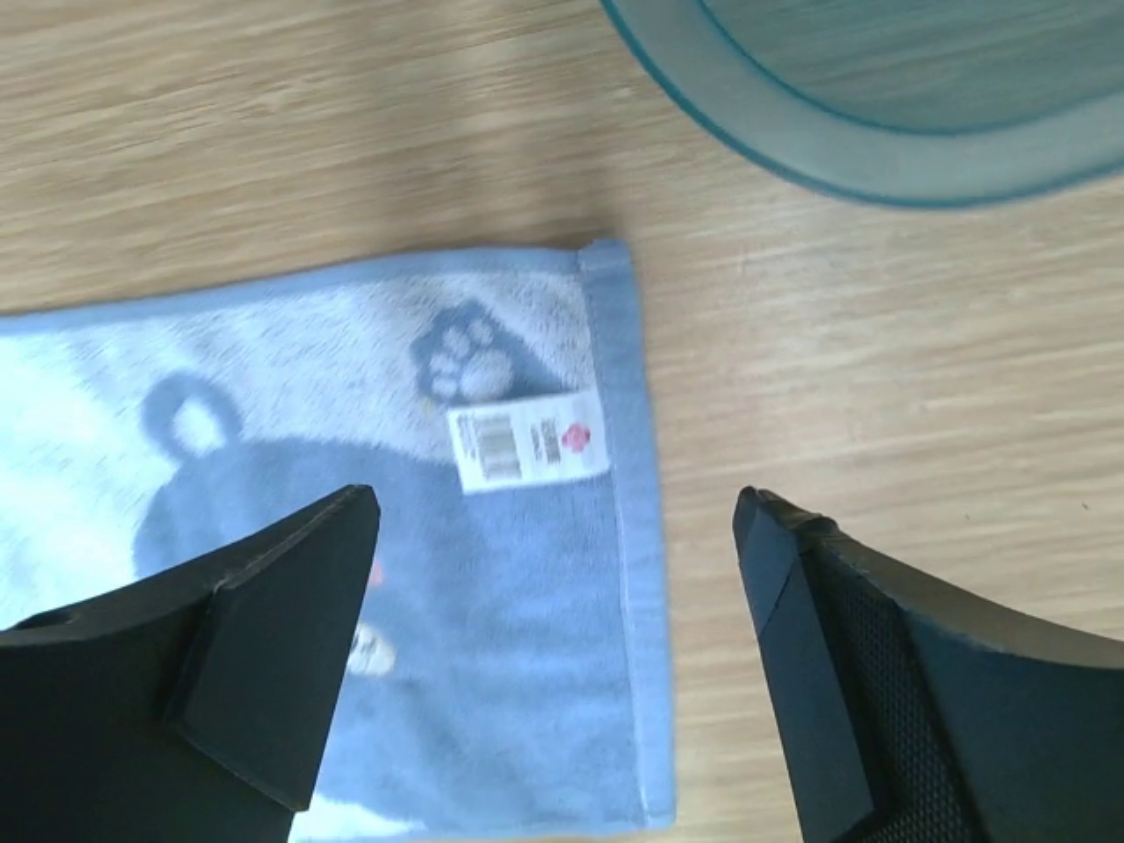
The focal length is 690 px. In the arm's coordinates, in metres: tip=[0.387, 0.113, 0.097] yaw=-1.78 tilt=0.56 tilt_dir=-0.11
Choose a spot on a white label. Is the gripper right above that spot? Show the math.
White label: at (536, 439)
Going straight down, the gripper lands at: (570, 395)
Error right in the picture: about -0.012 m
Error up in the picture: about -0.017 m
Picture right, in the arm's axes = (cos(yaw), sin(yaw)) = (cos(-1.78), sin(-1.78)) = (-0.208, -0.978)
Picture up, in the arm's axes = (-sin(yaw), cos(yaw)) = (0.978, -0.208)
Move = error right * picture right + error up * picture up = -0.012 * (-0.208, -0.978) + (-0.017) * (0.978, -0.208) = (-0.014, 0.015) m
Goal = tip + move = (0.387, 0.113) + (-0.014, 0.015) = (0.373, 0.128) m
Length of the move = sqrt((-0.014)^2 + 0.015^2) = 0.021 m
Lined up (within 0.02 m)? 0.021 >= 0.02, so no
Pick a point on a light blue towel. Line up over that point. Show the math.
Light blue towel: at (172, 422)
Going straight down, the gripper lands at: (570, 395)
Error right in the picture: about -0.139 m
Error up in the picture: about -0.013 m
Picture right, in the arm's axes = (cos(yaw), sin(yaw)) = (cos(-1.78), sin(-1.78)) = (-0.208, -0.978)
Picture up, in the arm's axes = (-sin(yaw), cos(yaw)) = (0.978, -0.208)
Move = error right * picture right + error up * picture up = -0.139 * (-0.208, -0.978) + (-0.013) * (0.978, -0.208) = (0.016, 0.139) m
Goal = tip + move = (0.387, 0.113) + (0.016, 0.139) = (0.403, 0.252) m
Length of the move = sqrt(0.016^2 + 0.139^2) = 0.140 m
Lined up to begin with (within 0.02 m)? 0.140 >= 0.02, so no
